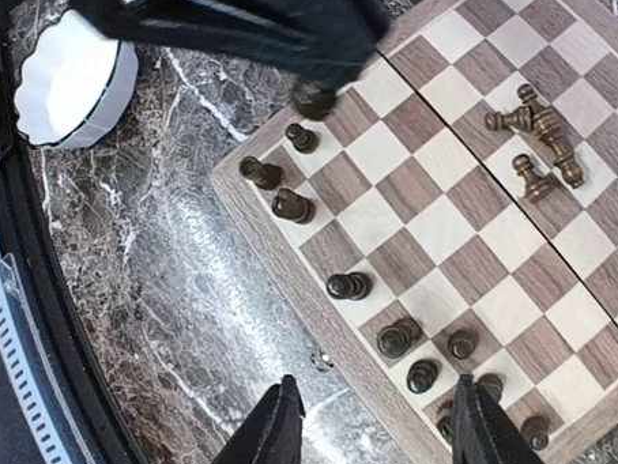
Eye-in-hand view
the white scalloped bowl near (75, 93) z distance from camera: 37.0 cm
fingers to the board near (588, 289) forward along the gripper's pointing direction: 12.9 cm
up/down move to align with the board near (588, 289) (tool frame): 8.0 cm down
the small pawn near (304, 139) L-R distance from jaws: 4.4 cm to the left
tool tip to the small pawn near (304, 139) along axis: 20.1 cm
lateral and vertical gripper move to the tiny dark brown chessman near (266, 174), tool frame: 6.8 cm to the left; 3.8 cm down
